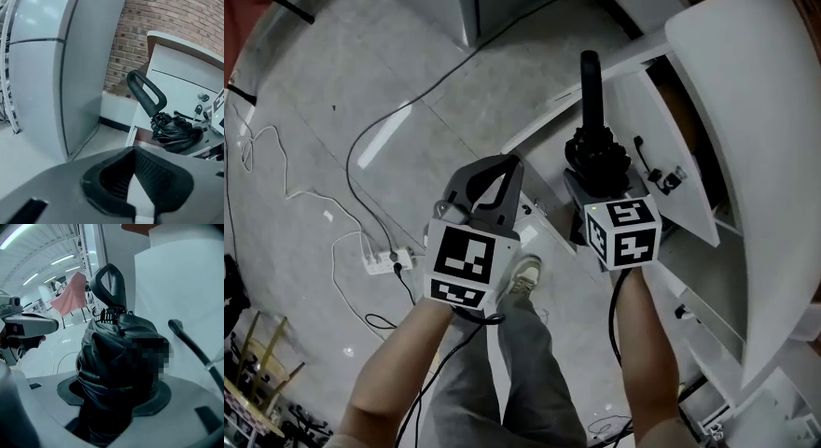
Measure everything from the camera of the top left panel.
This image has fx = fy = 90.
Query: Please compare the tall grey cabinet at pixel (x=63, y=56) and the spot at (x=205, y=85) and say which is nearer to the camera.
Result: The spot at (x=205, y=85) is in front.
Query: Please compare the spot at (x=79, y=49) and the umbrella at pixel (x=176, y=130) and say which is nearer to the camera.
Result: The umbrella at pixel (x=176, y=130) is in front.
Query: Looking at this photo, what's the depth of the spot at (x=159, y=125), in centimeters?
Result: 17.5 centimeters from the camera.
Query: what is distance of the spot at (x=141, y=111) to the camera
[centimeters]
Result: The spot at (x=141, y=111) sits about 27.5 centimeters away.
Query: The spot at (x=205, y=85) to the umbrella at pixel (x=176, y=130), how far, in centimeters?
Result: Around 17.1 centimeters, point to point.
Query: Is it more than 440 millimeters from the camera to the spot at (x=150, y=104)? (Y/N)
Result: N
